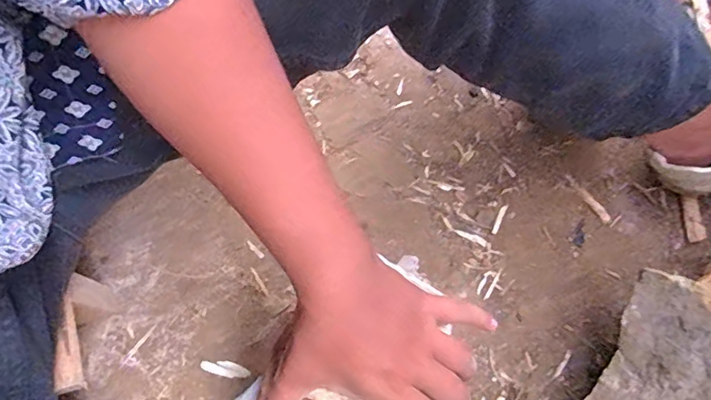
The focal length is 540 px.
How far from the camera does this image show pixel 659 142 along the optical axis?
0.541m

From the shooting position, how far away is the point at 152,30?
0.256 metres

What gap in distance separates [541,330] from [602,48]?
30.0 centimetres

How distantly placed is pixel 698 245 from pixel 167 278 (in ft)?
1.911

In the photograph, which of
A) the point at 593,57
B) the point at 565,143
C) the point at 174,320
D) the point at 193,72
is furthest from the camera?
the point at 565,143

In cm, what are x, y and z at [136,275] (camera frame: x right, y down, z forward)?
(-23.5, 8.1, 56.8)

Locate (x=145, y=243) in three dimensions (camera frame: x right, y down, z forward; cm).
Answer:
(-22.8, 4.7, 57.7)

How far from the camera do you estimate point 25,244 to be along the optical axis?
0.971 ft

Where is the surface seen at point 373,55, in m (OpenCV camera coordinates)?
(0.021, -0.172, 0.644)

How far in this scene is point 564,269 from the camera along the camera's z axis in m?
0.586

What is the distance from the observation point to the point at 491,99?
0.631 meters

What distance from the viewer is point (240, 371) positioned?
536 mm

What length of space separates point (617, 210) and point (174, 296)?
491mm

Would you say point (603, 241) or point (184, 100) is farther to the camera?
point (603, 241)

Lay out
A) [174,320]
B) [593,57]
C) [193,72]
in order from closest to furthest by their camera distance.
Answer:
1. [193,72]
2. [593,57]
3. [174,320]

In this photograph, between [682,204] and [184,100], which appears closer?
[184,100]

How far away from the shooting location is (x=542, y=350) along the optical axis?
1.841 ft

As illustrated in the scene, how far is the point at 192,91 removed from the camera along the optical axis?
0.907ft

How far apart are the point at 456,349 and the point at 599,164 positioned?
325 millimetres

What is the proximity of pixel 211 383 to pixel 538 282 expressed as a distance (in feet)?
1.180

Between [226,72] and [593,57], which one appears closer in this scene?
[226,72]

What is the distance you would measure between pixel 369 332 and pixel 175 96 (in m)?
0.194

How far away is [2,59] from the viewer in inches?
10.82
